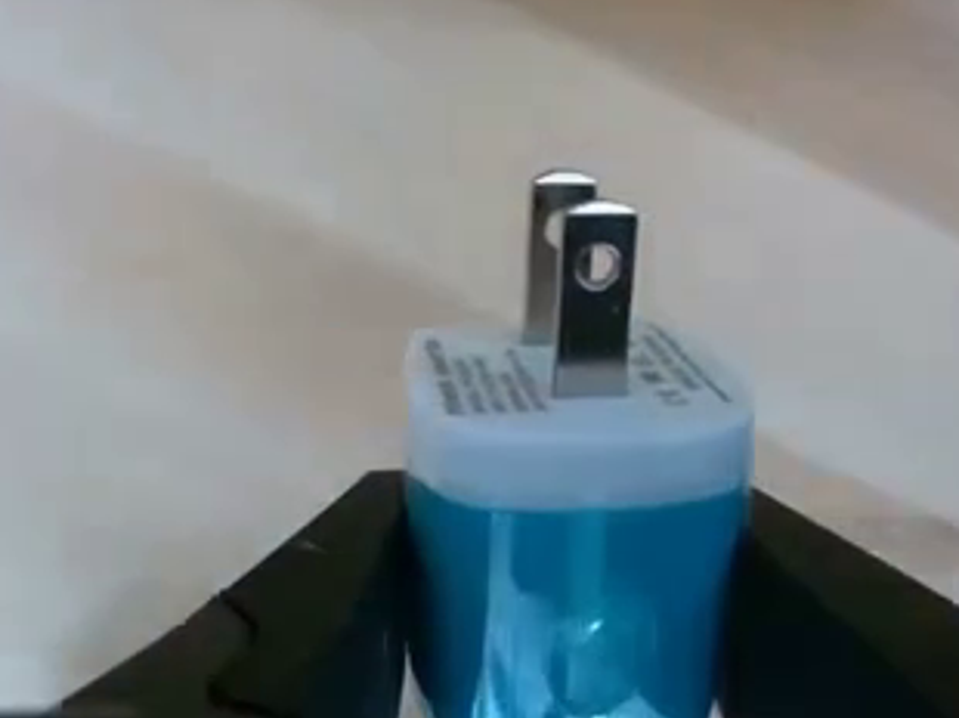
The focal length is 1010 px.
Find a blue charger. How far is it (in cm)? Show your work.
Location: (576, 416)
Endpoints: (409, 470), (750, 470)
Size in pixels = 750 - 409 = 341 px
True size: about 3.0 cm
Distance from the camera = focal length * true size / size in pixels = 1010 * 3.0 / 341 = 8.9 cm
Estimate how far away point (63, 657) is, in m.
0.185
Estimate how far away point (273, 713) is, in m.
0.060
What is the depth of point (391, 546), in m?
0.089
